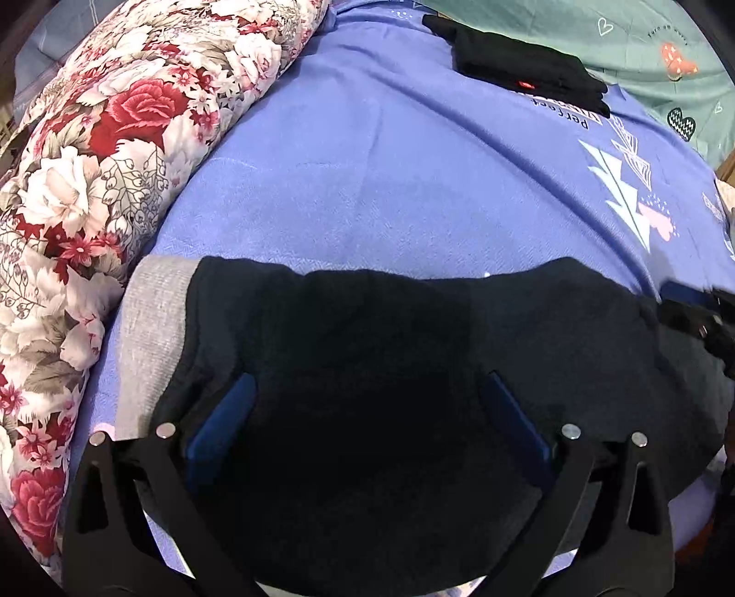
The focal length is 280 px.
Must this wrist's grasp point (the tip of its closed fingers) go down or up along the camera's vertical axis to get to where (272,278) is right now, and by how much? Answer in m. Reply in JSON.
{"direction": "up", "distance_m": 0.041}

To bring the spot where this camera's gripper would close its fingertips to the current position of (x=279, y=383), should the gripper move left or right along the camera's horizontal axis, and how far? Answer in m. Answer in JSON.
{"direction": "left", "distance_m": 0.037}

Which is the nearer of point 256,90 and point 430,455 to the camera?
point 430,455

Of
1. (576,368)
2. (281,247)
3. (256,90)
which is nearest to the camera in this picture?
(576,368)

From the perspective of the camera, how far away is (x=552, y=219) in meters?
0.186

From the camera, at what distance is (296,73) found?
0.912ft

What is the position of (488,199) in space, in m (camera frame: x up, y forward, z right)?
(0.070, 0.191, 0.092)

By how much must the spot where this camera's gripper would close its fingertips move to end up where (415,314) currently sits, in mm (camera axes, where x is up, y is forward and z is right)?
(24, 4, 24)

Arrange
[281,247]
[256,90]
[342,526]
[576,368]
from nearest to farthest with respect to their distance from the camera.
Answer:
[342,526]
[576,368]
[281,247]
[256,90]

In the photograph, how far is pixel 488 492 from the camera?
0.101 m

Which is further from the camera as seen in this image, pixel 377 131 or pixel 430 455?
pixel 377 131

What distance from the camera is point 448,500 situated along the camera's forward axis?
101 millimetres

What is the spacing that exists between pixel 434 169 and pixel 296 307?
0.155 meters

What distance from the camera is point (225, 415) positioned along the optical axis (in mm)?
79

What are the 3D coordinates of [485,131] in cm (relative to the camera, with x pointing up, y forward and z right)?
(15.3, 22.0, 11.3)

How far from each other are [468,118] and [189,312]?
27.9 cm

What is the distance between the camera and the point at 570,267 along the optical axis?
14.8 cm

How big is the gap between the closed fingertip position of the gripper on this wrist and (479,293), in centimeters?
7.0

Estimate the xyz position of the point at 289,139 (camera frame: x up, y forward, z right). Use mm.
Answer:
(134, 215, -68)

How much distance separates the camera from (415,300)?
5.43 inches

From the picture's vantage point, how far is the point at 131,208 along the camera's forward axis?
0.410ft

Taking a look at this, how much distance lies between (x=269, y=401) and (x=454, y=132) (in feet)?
0.835

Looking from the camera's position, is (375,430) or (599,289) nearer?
(375,430)

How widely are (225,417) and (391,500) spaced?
3.25 inches

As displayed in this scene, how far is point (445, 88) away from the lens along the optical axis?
0.800 feet

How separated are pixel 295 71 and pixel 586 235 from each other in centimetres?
38.5

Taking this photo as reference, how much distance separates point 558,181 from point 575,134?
0.132 meters
